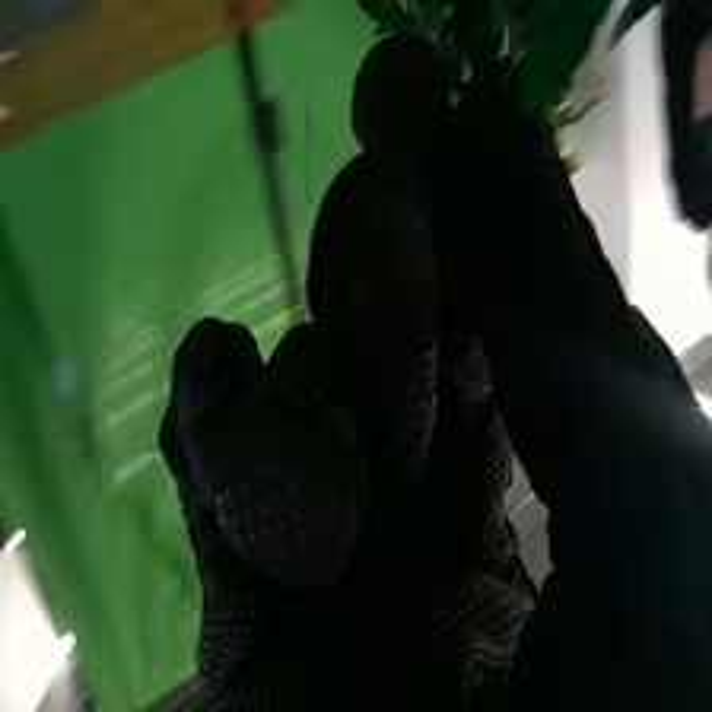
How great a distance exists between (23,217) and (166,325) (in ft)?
1.326

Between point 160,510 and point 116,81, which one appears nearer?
point 116,81

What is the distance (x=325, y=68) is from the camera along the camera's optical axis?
1.130 metres

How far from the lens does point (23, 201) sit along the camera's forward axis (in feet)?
3.363

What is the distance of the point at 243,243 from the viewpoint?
119.4cm

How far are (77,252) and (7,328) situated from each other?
0.227 metres

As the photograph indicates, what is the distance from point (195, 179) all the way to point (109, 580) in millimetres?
832

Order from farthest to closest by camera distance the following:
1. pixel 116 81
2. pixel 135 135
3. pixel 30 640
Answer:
pixel 30 640 > pixel 135 135 > pixel 116 81

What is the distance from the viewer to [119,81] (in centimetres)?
33.0

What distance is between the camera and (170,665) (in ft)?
4.404

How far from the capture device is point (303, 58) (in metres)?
1.109

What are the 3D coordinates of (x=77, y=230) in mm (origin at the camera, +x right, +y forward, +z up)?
(-845, 1067, 208)

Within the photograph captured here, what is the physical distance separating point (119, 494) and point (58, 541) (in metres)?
0.190

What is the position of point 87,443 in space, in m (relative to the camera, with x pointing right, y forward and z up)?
(-0.882, 1.152, -0.164)

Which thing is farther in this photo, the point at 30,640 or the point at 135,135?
the point at 30,640

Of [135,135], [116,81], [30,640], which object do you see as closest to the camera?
[116,81]

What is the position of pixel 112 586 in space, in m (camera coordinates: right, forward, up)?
(-0.858, 1.236, -0.456)

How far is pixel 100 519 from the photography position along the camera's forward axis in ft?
3.920

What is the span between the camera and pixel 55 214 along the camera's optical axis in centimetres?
104.7

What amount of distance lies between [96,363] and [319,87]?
0.862 metres

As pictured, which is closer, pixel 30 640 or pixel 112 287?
pixel 112 287

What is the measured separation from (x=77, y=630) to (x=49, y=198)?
0.809 meters

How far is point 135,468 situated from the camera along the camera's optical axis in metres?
1.206
